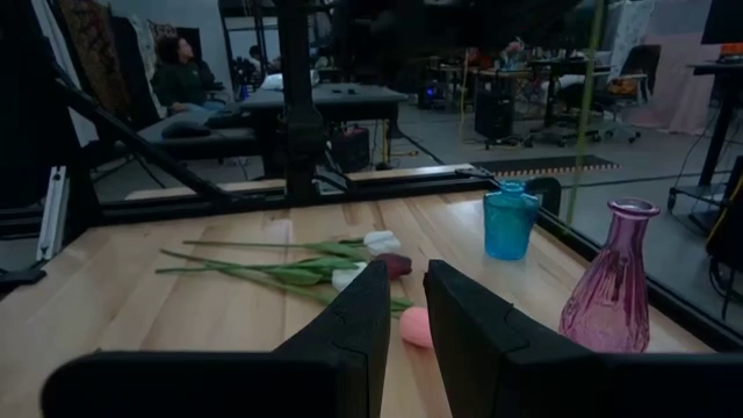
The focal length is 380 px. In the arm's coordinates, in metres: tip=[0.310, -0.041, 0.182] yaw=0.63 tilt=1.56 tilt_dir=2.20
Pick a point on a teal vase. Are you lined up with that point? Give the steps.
Teal vase: pixel (510, 221)
Where the gripper would land, going straight down: below the image
Error right in the image ≈ 0.151 m
Error up in the image ≈ 0.340 m
Image right, in the arm's axes = (cos(yaw), sin(yaw)) = (cos(0.63), sin(0.63)) = (0.808, 0.589)
Image up, in the arm's axes = (-sin(yaw), cos(yaw)) = (-0.589, 0.808)
Move = error right · image right + error up · image up = 0.151 · (0.808, 0.589) + 0.340 · (-0.589, 0.808) = (-0.078, 0.364) m
Goal = tip + move = (0.310, -0.041) + (-0.078, 0.364) = (0.232, 0.323) m
Distance to move = √((-0.078)² + 0.364²) = 0.372 m
Lined up (within 0.02 m)? 0.372 ≥ 0.02, so no
